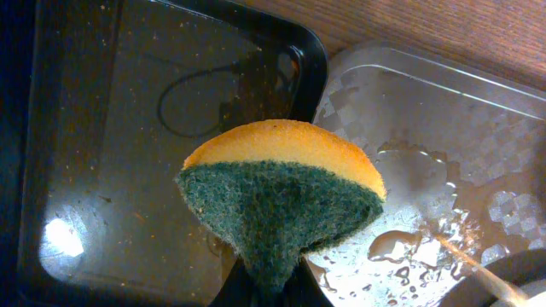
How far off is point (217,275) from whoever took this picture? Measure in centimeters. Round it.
23 cm.
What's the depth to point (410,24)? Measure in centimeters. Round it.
19 cm.
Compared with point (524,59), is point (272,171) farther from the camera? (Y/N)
N.
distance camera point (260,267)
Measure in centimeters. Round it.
7 cm.
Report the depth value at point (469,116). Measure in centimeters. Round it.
21 cm.
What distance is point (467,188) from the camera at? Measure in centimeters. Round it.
23 cm.
